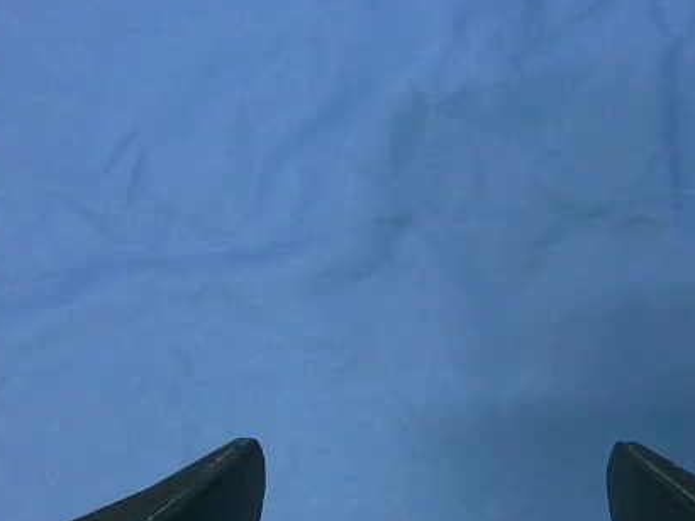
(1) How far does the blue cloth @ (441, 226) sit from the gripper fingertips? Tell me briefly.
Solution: The blue cloth is 12.7 centimeters away.
